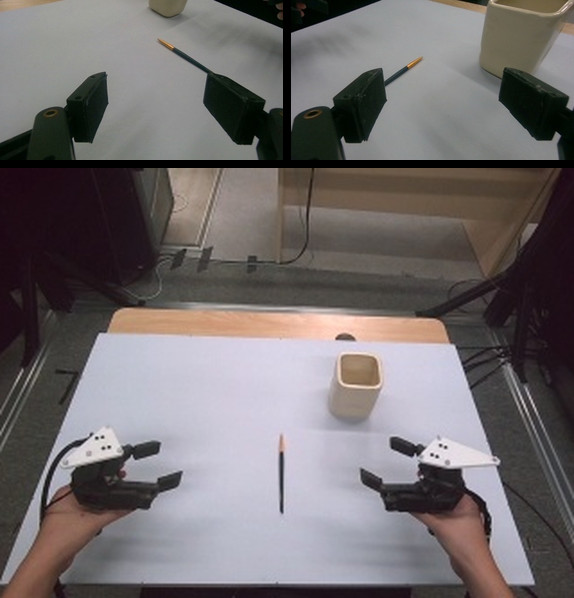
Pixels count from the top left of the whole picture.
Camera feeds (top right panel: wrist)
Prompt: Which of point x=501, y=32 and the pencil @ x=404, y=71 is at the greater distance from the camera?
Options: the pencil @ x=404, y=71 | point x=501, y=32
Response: the pencil @ x=404, y=71

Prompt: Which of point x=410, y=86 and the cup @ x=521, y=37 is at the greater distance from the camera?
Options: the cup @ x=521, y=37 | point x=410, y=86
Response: point x=410, y=86

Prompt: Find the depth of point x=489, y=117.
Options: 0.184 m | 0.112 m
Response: 0.184 m

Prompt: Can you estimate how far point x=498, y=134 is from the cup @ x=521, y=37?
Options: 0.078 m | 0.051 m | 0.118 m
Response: 0.118 m

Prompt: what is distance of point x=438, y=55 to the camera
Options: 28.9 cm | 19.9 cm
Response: 28.9 cm

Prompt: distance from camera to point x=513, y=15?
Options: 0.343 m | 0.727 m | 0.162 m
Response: 0.162 m

